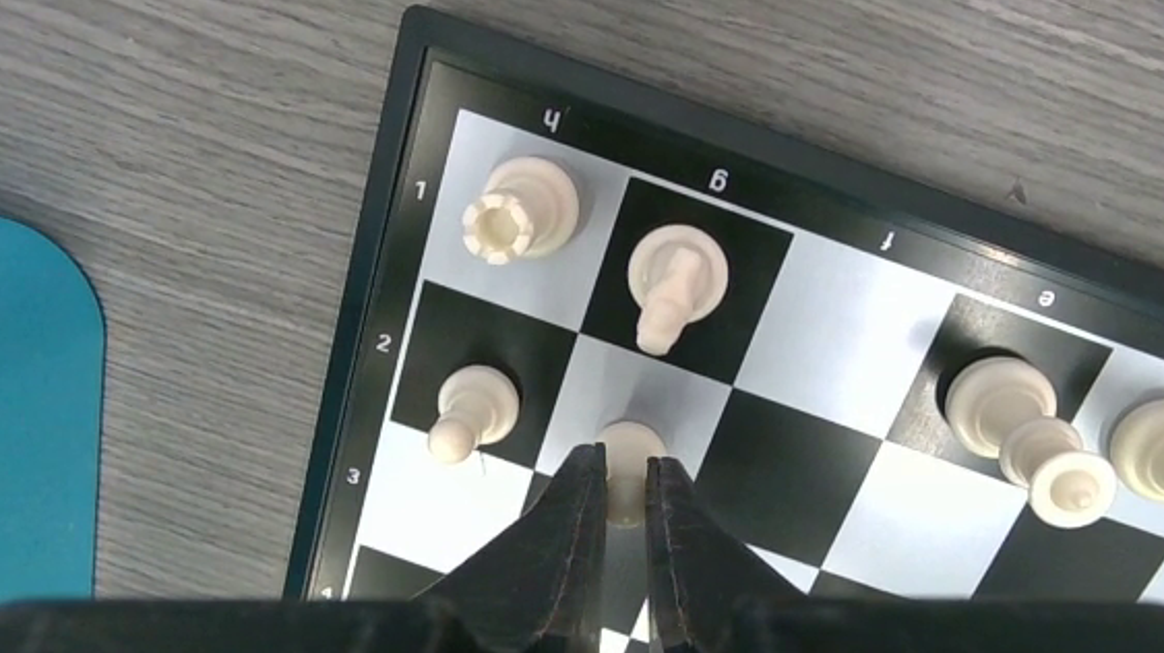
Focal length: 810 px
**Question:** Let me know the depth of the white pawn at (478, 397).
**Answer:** about 15.4 cm

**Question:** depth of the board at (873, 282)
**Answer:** about 14.8 cm

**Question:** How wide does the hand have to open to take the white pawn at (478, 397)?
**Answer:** about 1.5 cm

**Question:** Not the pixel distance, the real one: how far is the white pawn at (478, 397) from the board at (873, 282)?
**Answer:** about 7.7 cm

